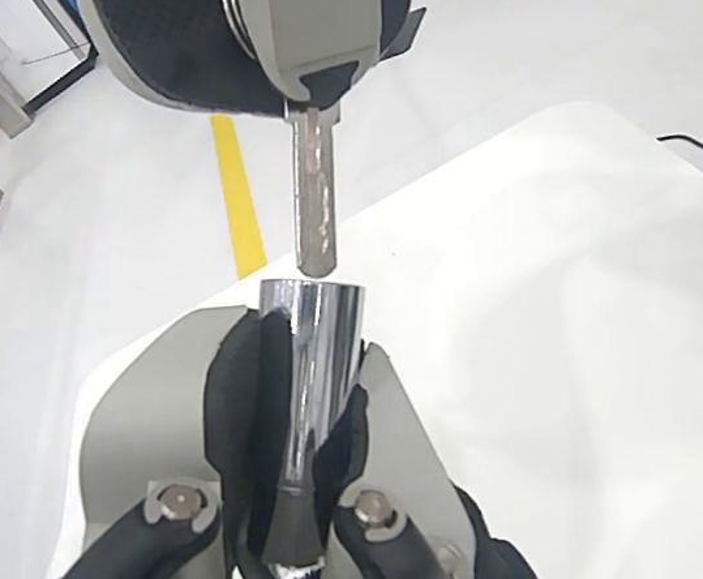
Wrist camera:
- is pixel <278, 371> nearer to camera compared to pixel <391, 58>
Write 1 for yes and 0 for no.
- 1
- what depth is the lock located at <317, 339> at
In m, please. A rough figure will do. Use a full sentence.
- The estimated depth of the lock located at <317, 339> from the camera is 0.1 metres.
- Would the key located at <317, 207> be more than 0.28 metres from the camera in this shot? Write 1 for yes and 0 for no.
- 0
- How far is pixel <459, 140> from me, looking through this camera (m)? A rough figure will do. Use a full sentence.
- The depth of pixel <459, 140> is 1.9 metres.
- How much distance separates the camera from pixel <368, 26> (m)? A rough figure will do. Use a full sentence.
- The distance from the camera to pixel <368, 26> is 0.1 metres.
